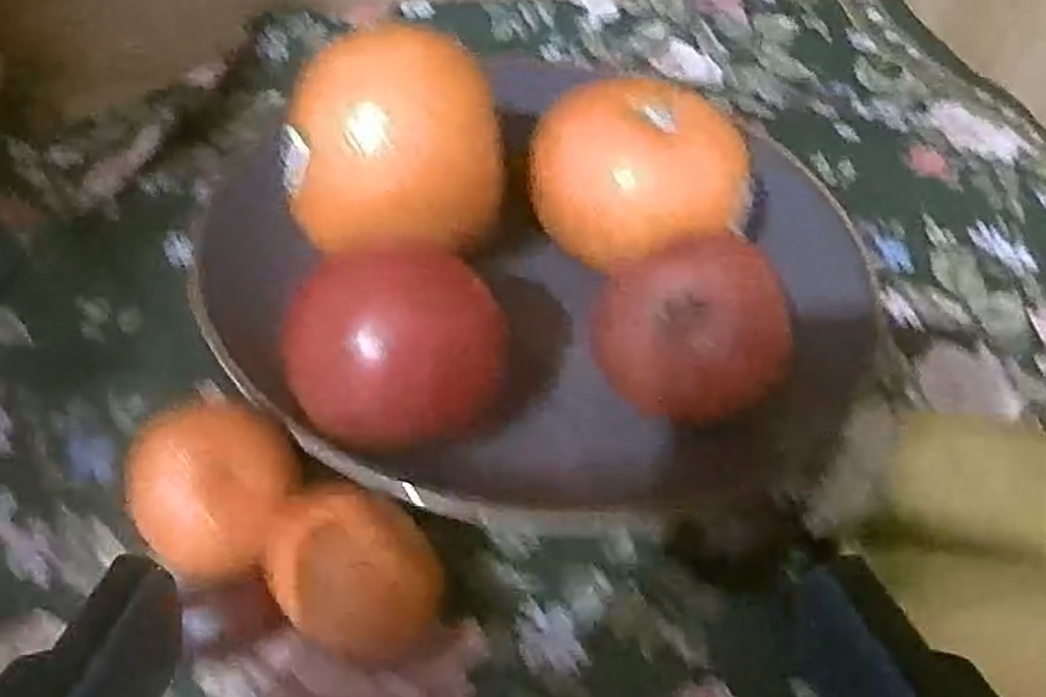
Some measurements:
Looking at this image, is the red apple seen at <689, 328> too wide for a gripper whose fingers open to 2 cm? Write 1 for yes and 0 for no.
Answer:
1
is the dark plate seen at <564, 455> down or up from the red apple in the photo? one word answer
Answer:
Down.
Should the red apple go left or right if it is to be horizontally centred in this photo?
Answer:
Left.
